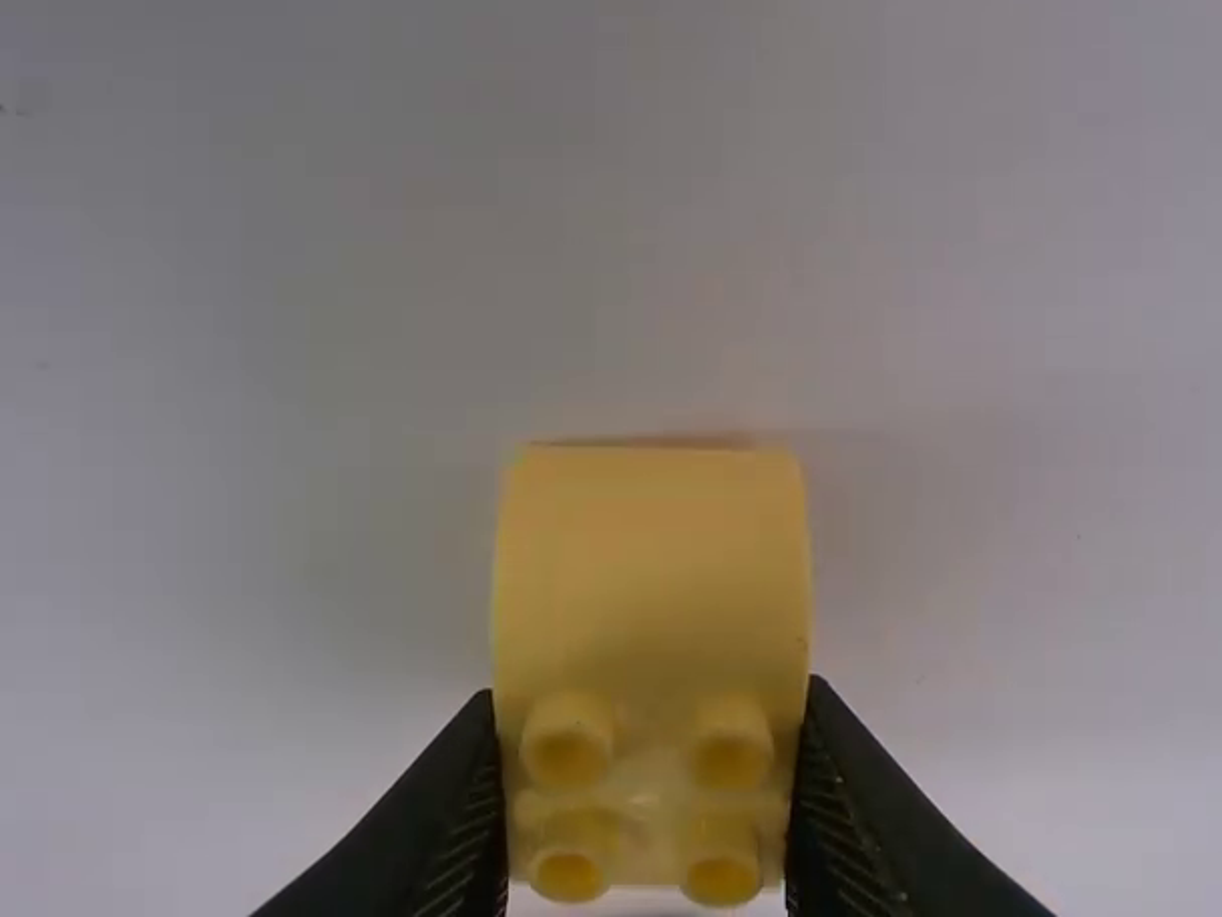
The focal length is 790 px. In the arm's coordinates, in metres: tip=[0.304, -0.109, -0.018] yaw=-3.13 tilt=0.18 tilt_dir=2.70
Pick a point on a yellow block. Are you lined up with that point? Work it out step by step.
Yellow block: pixel (652, 570)
Spot straight below the gripper: (648, 726)
Offset right in the image: about -0.001 m
Offset up in the image: about 0.027 m
Image right, in the arm's axes = (cos(yaw), sin(yaw)) = (cos(-3.13), sin(-3.13)) = (-1.000, -0.012)
Image up, in the arm's axes = (-sin(yaw), cos(yaw)) = (0.012, -1.000)
Move = offset right * image right + offset up * image up = -0.001 * (-1.000, -0.012) + 0.027 * (0.012, -1.000) = (0.001, -0.027) m
New position = tip + move = (0.304, -0.109) + (0.001, -0.027) = (0.305, -0.136) m
Length of the move = sqrt(0.001^2 + (-0.027)^2) = 0.027 m
Lined up (within 0.02 m)? 0.027 >= 0.02, so no
